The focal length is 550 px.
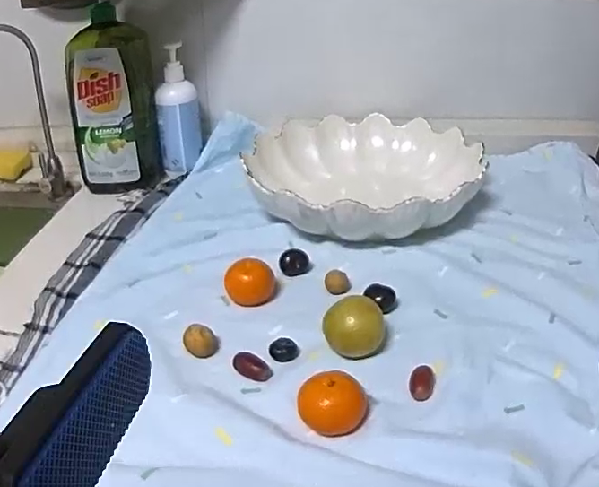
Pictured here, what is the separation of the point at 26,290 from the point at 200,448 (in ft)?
0.967

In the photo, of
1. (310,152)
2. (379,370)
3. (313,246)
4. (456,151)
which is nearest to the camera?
(379,370)

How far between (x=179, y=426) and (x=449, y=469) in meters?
0.179

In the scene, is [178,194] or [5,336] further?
[178,194]

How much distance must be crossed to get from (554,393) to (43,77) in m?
0.801

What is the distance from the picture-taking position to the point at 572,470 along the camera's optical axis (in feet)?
0.970

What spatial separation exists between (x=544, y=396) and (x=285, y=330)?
0.704 ft

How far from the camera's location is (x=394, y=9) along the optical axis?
682 millimetres

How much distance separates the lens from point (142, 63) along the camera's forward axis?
0.669 m

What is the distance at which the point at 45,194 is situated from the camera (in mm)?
761

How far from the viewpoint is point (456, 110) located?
2.447 feet

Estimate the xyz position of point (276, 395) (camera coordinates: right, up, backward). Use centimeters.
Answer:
(-1.9, -11.3, -39.9)

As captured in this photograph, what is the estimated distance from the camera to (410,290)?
1.635 feet

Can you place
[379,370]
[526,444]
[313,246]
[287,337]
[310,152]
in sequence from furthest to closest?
[310,152] > [313,246] > [287,337] > [379,370] > [526,444]

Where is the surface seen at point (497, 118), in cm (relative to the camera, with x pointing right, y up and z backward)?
(28.4, 17.7, -74.6)

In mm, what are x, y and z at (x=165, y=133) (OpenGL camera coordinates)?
(-184, 144, -724)

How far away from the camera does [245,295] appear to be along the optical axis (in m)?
0.488

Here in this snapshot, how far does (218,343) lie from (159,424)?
0.103 metres

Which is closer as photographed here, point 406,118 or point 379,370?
point 379,370

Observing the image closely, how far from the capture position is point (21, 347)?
44.4 cm

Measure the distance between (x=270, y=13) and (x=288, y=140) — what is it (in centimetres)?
17.6

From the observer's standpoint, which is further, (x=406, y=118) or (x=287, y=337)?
(x=406, y=118)

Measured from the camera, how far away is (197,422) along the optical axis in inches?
14.33
